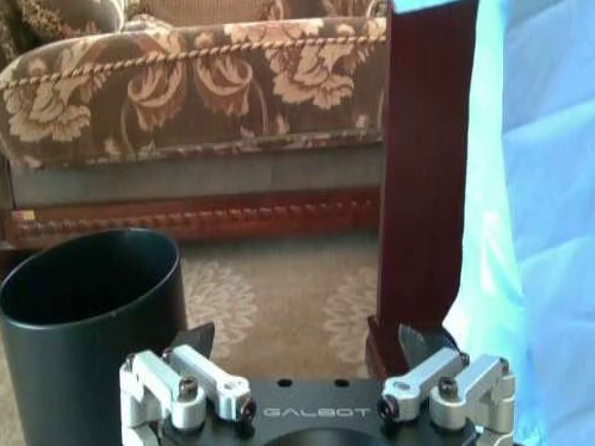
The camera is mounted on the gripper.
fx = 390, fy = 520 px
(1) Report the point-to-point distance between the spot at pixel 135,323 and the spot at pixel 256,316. Give it in cm. Say it as you would aloud.
Solution: Forty-eight centimetres.
(2) What's the straight distance from the spot at pixel 36,214 over to the spot at pixel 278,252 (cm)? Say it as you would aloud.
Solution: Sixty-five centimetres.
(3) How far away does the spot at pixel 36,214 sit from the point where this was shot (cm)? Say it as you would aloud.
Solution: Ninety-eight centimetres.
(4) Which of the spot at pixel 135,323 and the spot at pixel 299,177 is at the front, depth-wise?
Solution: The spot at pixel 135,323.
(5) What depth would a depth sensor at the camera report for the spot at pixel 278,252 (cm)? Say it as you would aloud.
Solution: One hundred thirteen centimetres.
